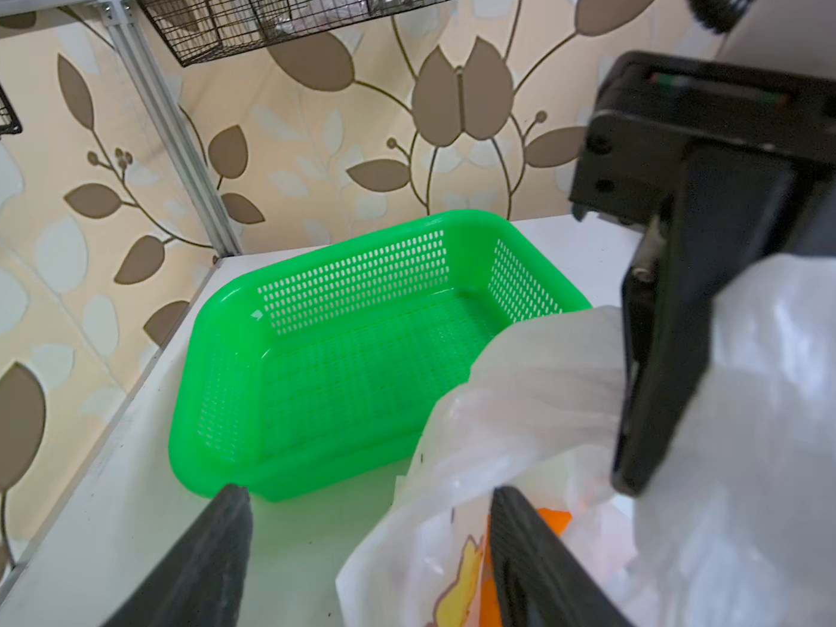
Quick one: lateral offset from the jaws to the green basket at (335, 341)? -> 4.6 cm left
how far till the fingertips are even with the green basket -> approximately 36.0 cm
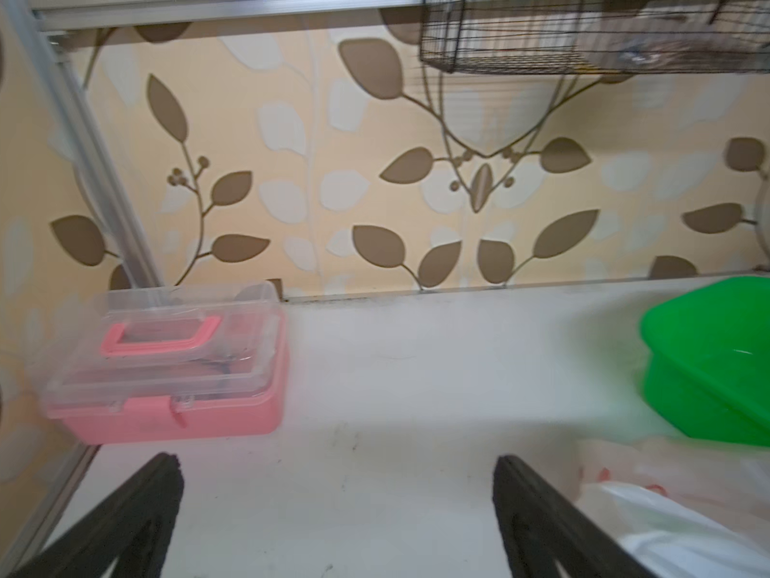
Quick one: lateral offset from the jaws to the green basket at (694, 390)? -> 37.2 cm right
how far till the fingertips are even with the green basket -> approximately 19.1 cm
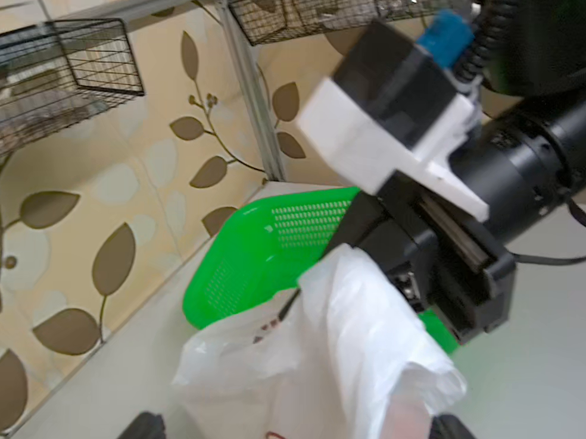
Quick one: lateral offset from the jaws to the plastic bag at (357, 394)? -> 2.1 cm right
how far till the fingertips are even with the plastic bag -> approximately 3.7 cm
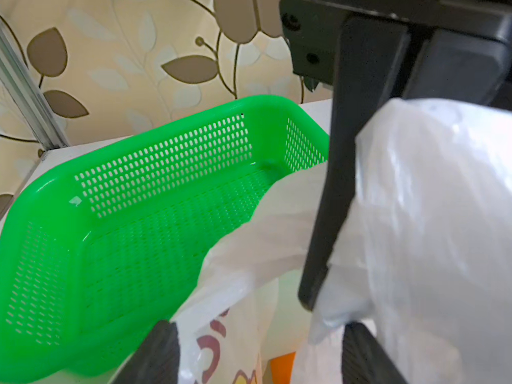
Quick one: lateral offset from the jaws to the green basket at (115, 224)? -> 20.6 cm left
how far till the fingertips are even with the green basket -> approximately 32.0 cm
